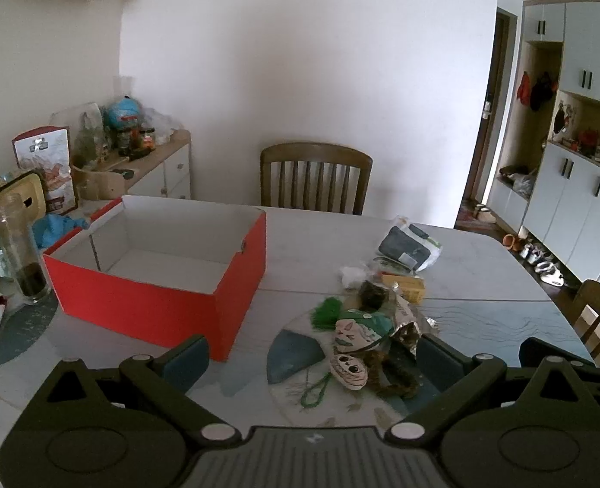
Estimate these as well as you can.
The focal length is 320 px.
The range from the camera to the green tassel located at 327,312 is 0.444 metres.
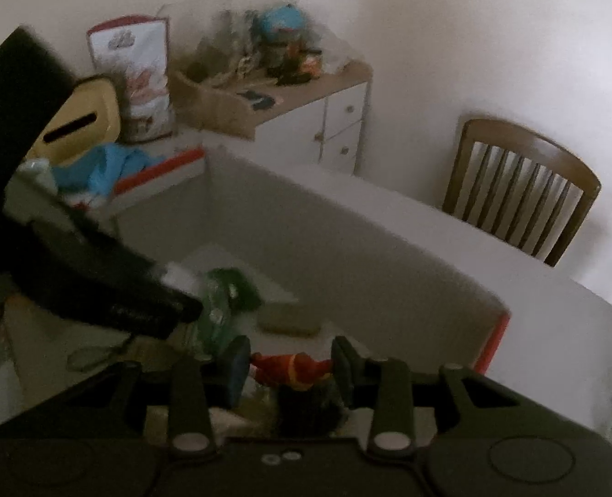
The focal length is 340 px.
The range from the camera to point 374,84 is 0.975 metres.
